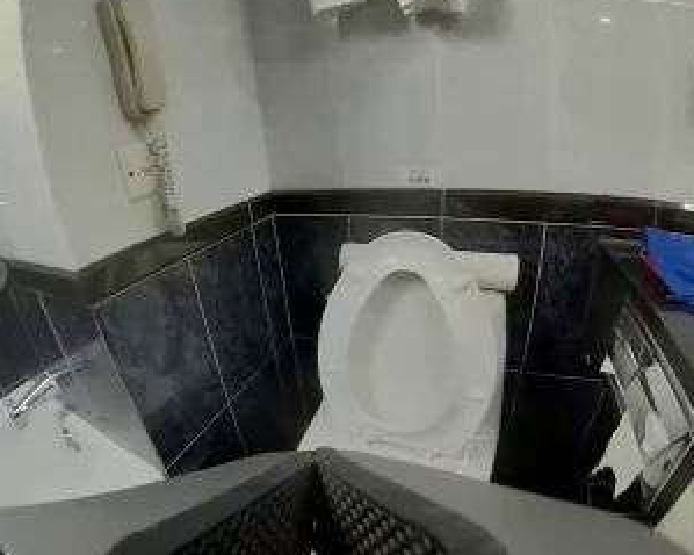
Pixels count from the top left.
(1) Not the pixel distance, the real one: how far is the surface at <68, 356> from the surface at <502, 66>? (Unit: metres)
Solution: 1.097 metres or so.
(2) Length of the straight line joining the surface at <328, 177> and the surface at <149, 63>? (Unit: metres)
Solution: Somewhere around 0.490 metres.
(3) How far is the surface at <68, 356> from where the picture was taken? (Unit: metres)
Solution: The camera is 0.615 metres from the surface at <68, 356>.
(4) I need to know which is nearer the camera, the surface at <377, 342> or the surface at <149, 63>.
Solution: Closer: the surface at <149, 63>
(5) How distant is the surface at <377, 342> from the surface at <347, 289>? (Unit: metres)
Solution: roughly 0.131 metres
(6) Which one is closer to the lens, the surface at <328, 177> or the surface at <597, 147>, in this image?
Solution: The surface at <597, 147> is the nearer one.
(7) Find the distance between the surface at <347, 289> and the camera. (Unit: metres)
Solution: 0.689 metres.
